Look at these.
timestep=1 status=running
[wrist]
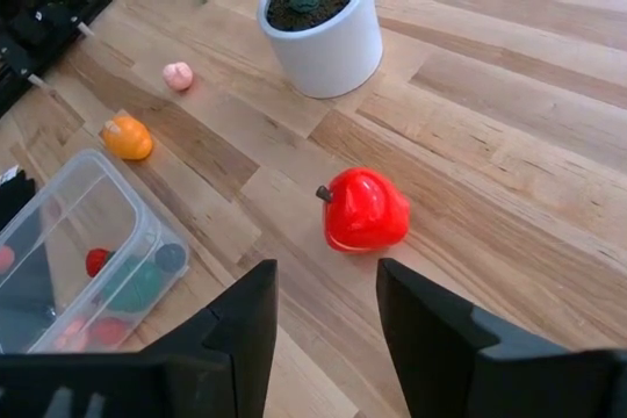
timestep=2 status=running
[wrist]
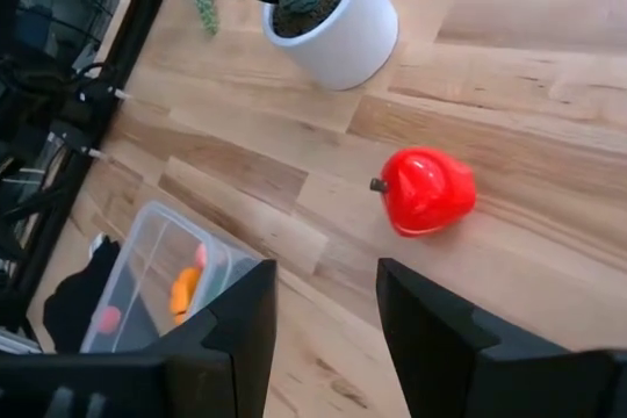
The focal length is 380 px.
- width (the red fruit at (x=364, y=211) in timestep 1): 5.8 cm
